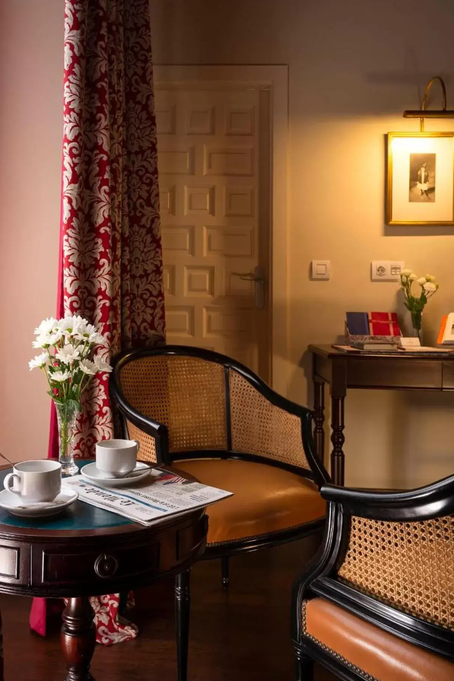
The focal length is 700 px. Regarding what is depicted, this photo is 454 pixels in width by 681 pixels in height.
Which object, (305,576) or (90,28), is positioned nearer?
(305,576)

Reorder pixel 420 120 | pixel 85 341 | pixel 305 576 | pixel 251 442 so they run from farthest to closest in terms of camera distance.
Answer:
pixel 420 120, pixel 251 442, pixel 85 341, pixel 305 576

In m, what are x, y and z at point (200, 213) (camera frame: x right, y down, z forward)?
(-0.14, -0.69, 3.78)

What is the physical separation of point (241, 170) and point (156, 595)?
219 cm

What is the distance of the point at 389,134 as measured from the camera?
3699 millimetres

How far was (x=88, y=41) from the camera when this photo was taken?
251cm

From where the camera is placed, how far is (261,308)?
150 inches

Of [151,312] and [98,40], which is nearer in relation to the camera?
[98,40]

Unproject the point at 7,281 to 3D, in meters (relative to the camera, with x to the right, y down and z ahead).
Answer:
(-0.90, -0.24, 2.86)

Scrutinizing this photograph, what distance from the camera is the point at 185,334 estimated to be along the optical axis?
12.6 ft

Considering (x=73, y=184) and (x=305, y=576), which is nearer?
(x=305, y=576)

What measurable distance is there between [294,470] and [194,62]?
231 cm

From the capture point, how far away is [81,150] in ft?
8.02

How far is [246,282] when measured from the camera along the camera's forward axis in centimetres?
381

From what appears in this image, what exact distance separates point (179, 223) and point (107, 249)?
4.39 ft

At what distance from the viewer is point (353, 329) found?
140 inches

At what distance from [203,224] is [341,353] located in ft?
3.62

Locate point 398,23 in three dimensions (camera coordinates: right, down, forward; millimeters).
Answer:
(922, -1705, 3676)

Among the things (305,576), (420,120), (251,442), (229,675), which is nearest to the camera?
(305,576)

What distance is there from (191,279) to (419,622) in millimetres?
2715

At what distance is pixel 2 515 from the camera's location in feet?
5.10

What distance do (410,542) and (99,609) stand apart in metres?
1.45

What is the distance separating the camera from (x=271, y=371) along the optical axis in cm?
381
